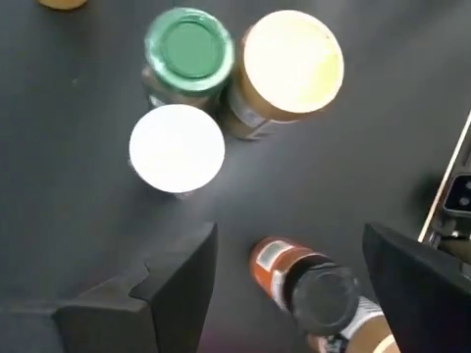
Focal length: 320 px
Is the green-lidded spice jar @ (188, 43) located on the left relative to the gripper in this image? yes
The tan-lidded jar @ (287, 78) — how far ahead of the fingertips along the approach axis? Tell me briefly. Estimated 8.8 cm.
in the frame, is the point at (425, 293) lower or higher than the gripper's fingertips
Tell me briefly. The point at (425, 293) is lower in the frame.
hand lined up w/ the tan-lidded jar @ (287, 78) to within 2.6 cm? no
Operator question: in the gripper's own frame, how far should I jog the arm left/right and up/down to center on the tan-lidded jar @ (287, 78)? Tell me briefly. It's 0.3 cm right and 4.8 cm up.
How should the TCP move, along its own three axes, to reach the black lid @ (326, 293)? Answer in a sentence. It's 2.7 cm right, 7.0 cm down and 5.4 cm forward in the gripper's frame.
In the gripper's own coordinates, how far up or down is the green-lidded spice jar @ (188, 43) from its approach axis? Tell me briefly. It's 6.5 cm up.
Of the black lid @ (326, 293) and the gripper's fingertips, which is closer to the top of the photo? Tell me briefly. The gripper's fingertips are nearer the top of the photo than the black lid @ (326, 293).
